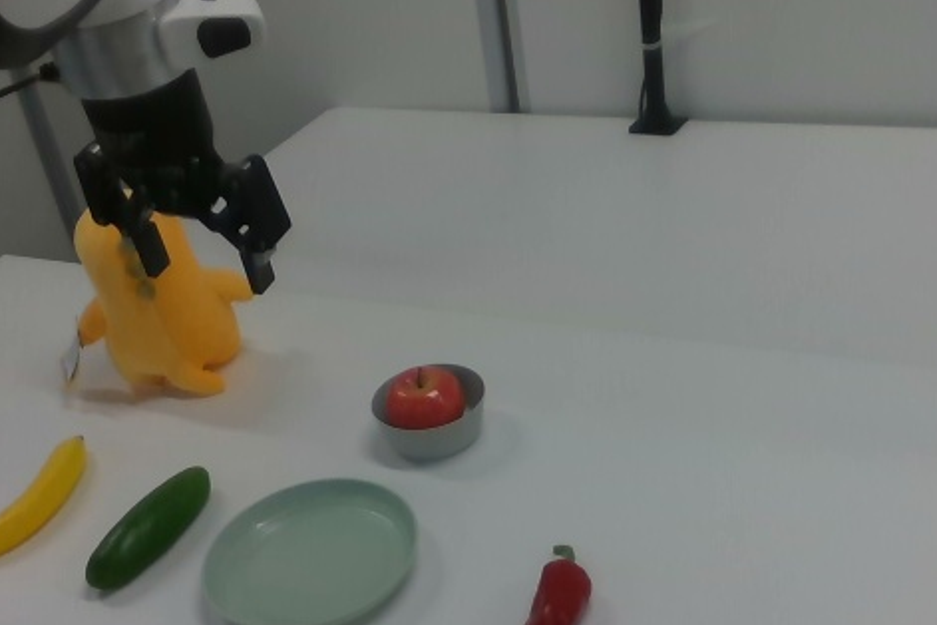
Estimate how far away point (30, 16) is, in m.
0.634
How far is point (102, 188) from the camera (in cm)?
84.7
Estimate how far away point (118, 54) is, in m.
0.720
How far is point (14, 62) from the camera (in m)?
0.651
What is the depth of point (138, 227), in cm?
85.7
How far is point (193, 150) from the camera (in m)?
0.785
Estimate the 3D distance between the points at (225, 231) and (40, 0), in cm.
21.9
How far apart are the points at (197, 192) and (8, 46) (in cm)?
19.0
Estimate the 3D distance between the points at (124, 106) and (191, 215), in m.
0.095
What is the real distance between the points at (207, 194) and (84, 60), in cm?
12.1
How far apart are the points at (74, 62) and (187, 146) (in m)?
0.087
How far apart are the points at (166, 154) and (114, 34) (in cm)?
8.7
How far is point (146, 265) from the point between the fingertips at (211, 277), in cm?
4.9
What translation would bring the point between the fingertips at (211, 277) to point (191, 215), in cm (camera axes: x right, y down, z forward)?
-0.1, -3.8, -5.5
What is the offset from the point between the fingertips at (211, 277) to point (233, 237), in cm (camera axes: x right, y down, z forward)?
2.8, -2.2, -5.8
